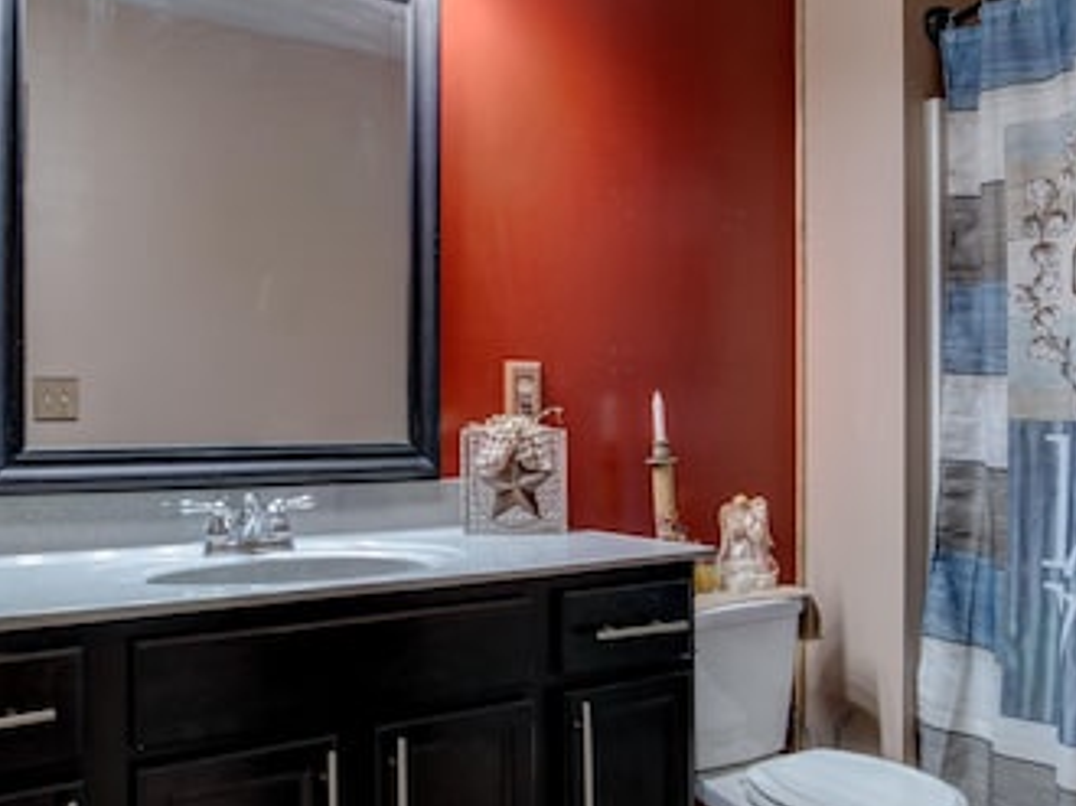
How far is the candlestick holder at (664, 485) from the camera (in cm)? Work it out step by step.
Opposite edges: (658, 442), (671, 540)
Actual span: about 21.3 cm
Apparent span = sqrt((671 - 658)^2 + (540 - 442)^2) = 99 px
Focal length: about 1090 px
Distance from the camera = focal length * actual span / apparent span = 1090 * 21.3 / 99 = 234.5 cm
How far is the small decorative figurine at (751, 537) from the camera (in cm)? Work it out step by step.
Opposite edges: (736, 494), (753, 591)
Actual span: about 21.9 cm
Apparent span = sqrt((753 - 736)^2 + (591 - 494)^2) = 98 px
Distance from the camera = focal length * actual span / apparent span = 1090 * 21.9 / 98 = 243.6 cm
